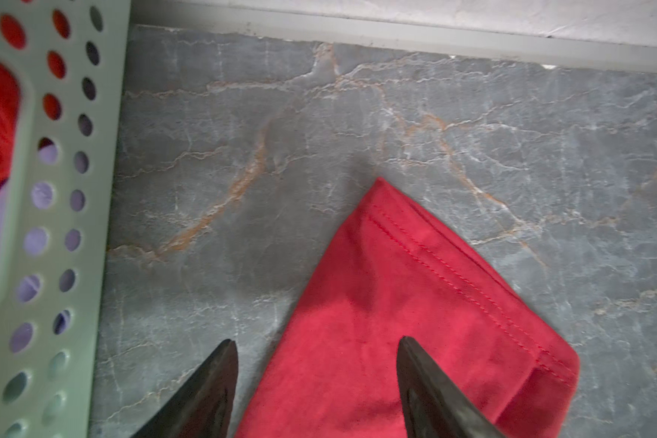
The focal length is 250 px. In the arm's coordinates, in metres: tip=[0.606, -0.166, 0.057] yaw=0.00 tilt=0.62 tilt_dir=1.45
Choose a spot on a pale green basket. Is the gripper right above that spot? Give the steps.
Pale green basket: at (36, 414)
Going straight down, the gripper lands at: (310, 333)
Offset right in the image ≈ -0.101 m
Offset up in the image ≈ -0.016 m
Image right, in the arm's axes = (cos(yaw), sin(yaw)) = (cos(0.00), sin(0.00)) = (1.000, 0.000)
Image up, in the arm's axes = (-sin(yaw), cos(yaw)) = (0.000, 1.000)
Move = offset right × image right + offset up × image up = -0.101 × (1.000, 0.000) + (-0.016) × (0.000, 1.000) = (-0.101, -0.016) m
New position = tip + move = (0.606, -0.166) + (-0.101, -0.016) = (0.505, -0.182) m
Length of the move = √((-0.101)² + (-0.016)²) = 0.102 m
Lined up (within 0.02 m)? 0.102 ≥ 0.02, so no
